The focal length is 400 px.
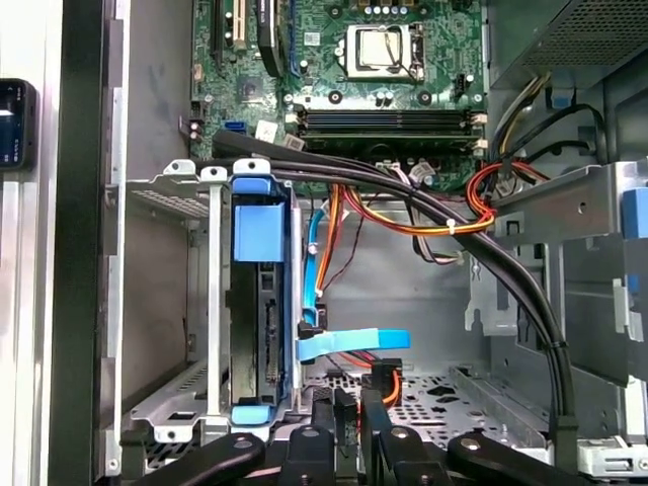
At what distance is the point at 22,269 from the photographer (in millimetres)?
343

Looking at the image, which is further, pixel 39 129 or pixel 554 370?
pixel 39 129

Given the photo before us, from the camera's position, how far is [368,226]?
344mm

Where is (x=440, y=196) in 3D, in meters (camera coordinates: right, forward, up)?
(0.097, 0.333, 0.043)

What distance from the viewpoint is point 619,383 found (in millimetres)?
184

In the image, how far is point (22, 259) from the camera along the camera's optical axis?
0.34m

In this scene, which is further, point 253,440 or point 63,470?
point 63,470

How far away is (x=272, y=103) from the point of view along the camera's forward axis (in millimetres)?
331

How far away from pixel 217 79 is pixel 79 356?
250 millimetres

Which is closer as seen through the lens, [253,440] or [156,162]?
[253,440]

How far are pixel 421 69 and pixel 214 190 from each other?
0.23 m

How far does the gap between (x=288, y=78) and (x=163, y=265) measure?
0.18 meters

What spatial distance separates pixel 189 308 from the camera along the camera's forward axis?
13.17 inches

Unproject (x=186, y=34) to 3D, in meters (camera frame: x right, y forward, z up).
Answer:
(-0.115, 0.331, 0.178)

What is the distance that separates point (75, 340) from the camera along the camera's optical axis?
0.17 meters

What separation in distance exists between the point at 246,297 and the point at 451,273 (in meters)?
0.21

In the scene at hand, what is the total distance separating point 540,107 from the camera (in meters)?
0.34

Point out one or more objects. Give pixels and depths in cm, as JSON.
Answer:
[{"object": "disk", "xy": [271, 324], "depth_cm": 18.9}]
